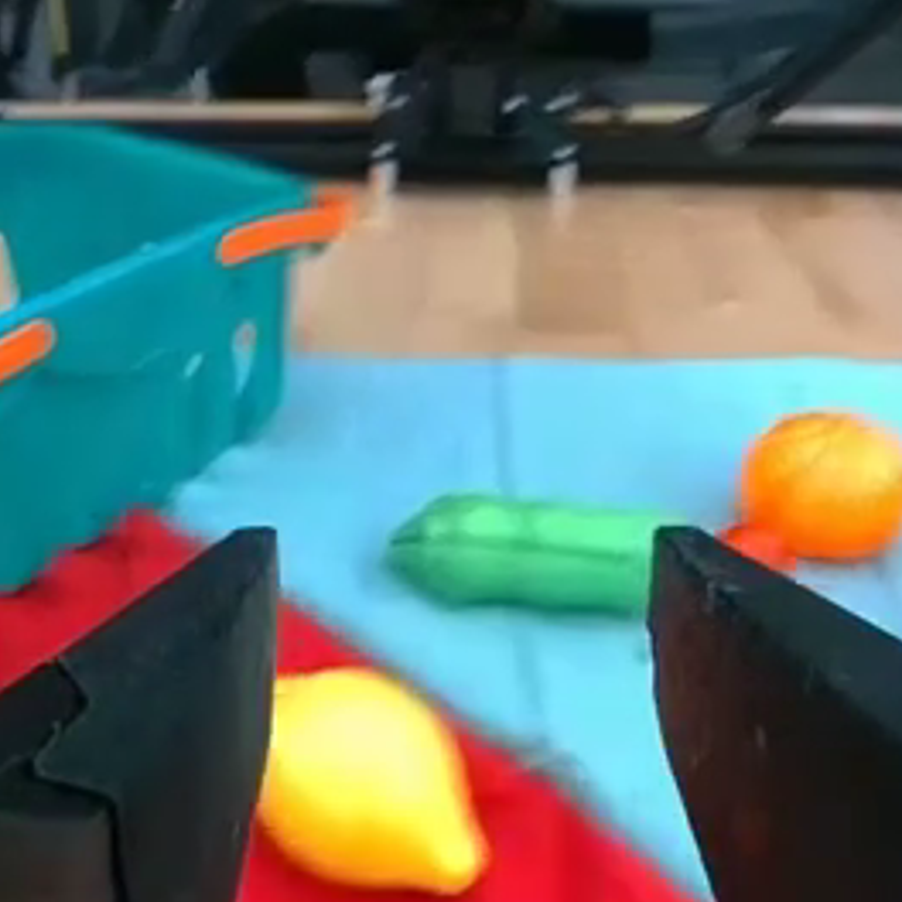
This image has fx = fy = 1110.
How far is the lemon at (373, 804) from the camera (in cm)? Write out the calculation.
Physical span ≈ 4.6 cm
Endpoints: (369, 890), (381, 675)
Span in pixels = √((381 − 369)² + (890 − 675)²) = 215 px
Distance from the camera = focal length × physical span ÷ span in pixels = 1110 × 4.6 ÷ 215 = 23.7 cm
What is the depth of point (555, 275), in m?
0.551
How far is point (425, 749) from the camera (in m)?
0.242
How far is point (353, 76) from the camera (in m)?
0.962
